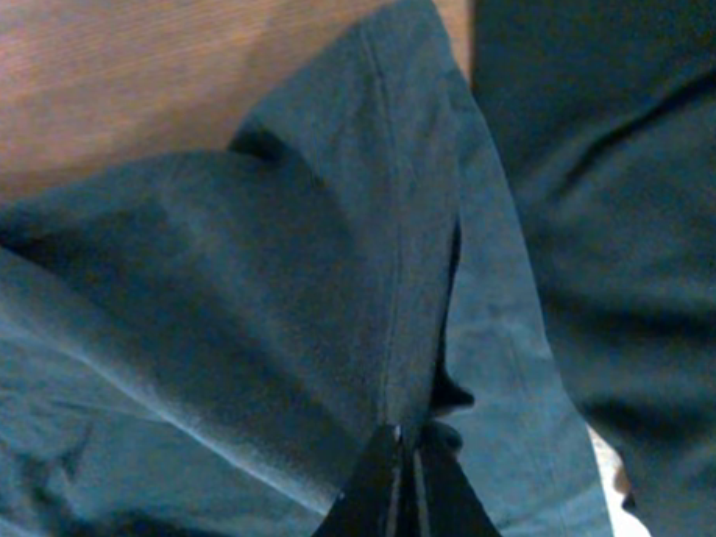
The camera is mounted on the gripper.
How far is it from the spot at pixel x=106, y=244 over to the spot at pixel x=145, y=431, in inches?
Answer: 4.6 in
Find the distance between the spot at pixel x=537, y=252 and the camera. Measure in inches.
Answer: 8.3 in
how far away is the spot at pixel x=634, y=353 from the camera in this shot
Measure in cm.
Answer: 19.6 cm
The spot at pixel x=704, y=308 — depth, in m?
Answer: 0.184 m
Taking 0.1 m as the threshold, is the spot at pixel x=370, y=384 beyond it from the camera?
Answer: yes
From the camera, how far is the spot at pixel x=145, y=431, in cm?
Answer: 32.4 cm
